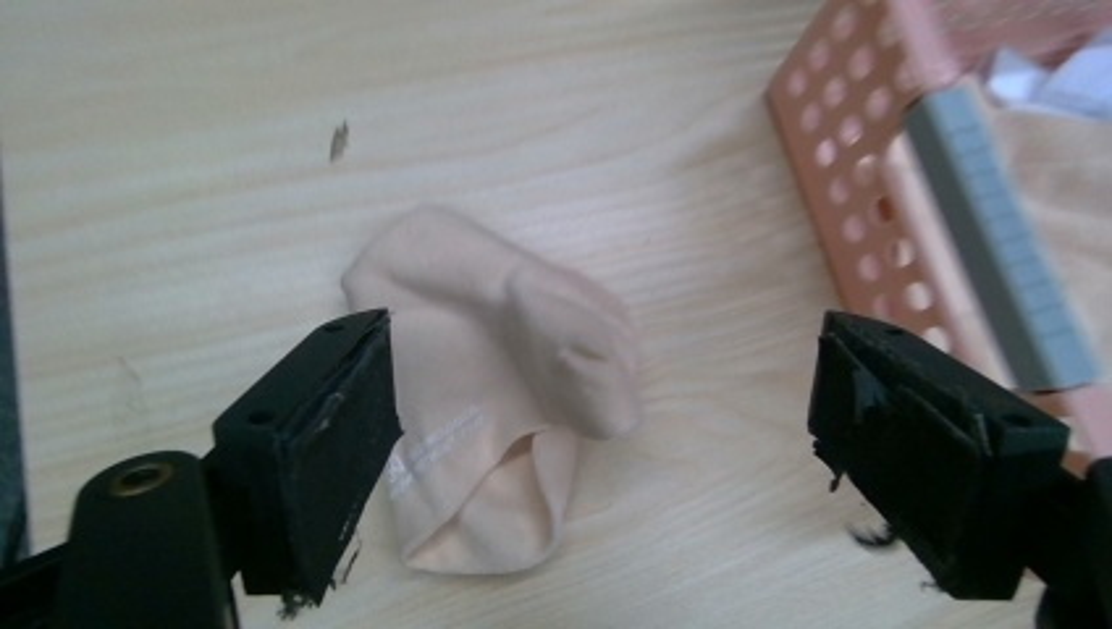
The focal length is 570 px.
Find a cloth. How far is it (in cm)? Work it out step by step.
Position in the image: (515, 407)
Edges: (469, 222), (544, 560)
Apparent size = √((544 − 469)² + (560 − 222)²) = 346 px
True size ≈ 11.6 cm
Depth = focal length × true size / apparent size = 570 × 11.6 / 346 = 19.1 cm
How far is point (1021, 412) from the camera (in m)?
0.07
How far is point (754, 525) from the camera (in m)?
0.20
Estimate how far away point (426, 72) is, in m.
0.22
